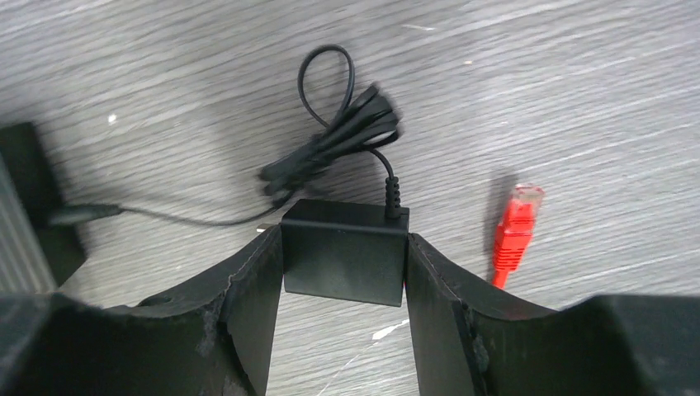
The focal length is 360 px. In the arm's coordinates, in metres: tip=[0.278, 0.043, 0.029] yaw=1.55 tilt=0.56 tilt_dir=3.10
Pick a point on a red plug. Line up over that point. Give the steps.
Red plug: at (513, 228)
Going straight down, the gripper lands at: (344, 239)
Gap right in the picture ≈ 0.076 m
Gap up in the picture ≈ 0.000 m
Picture right, in the arm's axes = (cos(yaw), sin(yaw)) = (cos(1.55), sin(1.55)) = (0.021, 1.000)
Picture up, in the arm's axes = (-sin(yaw), cos(yaw)) = (-1.000, 0.021)
Move = gap right · picture right + gap up · picture up = 0.076 · (0.021, 1.000) + 0.000 · (-1.000, 0.021) = (0.002, 0.076) m
Goal = tip + move = (0.278, 0.043) + (0.002, 0.076) = (0.280, 0.119) m
Length of the move = √(0.002² + 0.076²) = 0.076 m
Lined up to begin with (within 0.02 m)? 0.076 ≥ 0.02, so no
